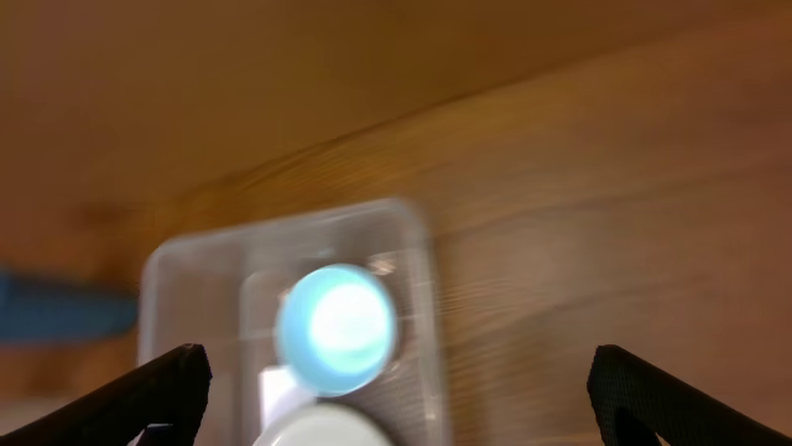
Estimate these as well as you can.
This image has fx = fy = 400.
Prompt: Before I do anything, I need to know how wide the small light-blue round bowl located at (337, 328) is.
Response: 12.7 cm or so.

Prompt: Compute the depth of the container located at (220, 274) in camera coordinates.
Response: Around 47.4 cm.

